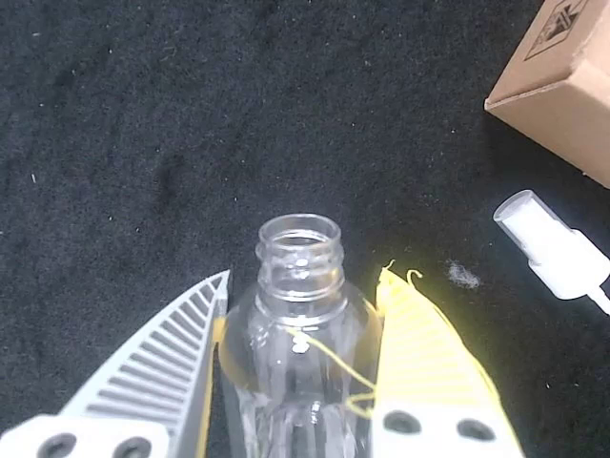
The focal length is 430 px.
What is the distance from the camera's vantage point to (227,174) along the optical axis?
0.568 feet

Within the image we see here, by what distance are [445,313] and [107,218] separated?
14.2 centimetres

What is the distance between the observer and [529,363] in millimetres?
181

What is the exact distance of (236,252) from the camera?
0.574 feet

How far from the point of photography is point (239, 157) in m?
0.173

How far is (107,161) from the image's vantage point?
17.2cm

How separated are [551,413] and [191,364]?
0.166 m

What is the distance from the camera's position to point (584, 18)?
0.123 m

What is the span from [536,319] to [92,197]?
187mm

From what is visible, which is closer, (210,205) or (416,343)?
(416,343)

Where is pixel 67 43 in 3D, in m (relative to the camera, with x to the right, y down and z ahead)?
(-0.088, -0.070, 0.169)

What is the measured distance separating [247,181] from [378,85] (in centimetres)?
6.4

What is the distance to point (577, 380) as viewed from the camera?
0.183 m

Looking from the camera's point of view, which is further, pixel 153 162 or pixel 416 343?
pixel 153 162

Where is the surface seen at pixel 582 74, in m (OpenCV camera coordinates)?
(0.078, -0.040, 0.117)

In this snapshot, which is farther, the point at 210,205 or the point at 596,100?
the point at 210,205

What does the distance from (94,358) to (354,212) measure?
121 mm

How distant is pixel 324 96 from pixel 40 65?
0.111 m

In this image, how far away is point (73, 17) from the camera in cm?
16.8

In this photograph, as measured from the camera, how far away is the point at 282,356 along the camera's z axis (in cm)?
10.6

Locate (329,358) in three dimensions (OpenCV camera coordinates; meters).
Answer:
(0.009, 0.033, 0.105)
